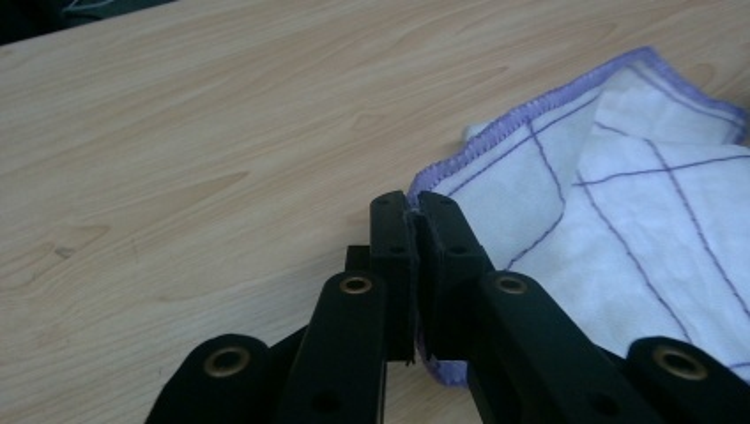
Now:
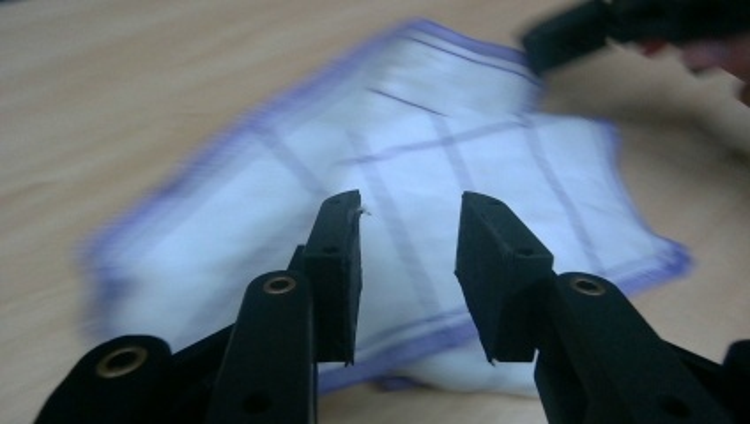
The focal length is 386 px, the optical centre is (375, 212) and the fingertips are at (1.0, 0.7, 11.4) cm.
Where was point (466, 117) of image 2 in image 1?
[677, 145]
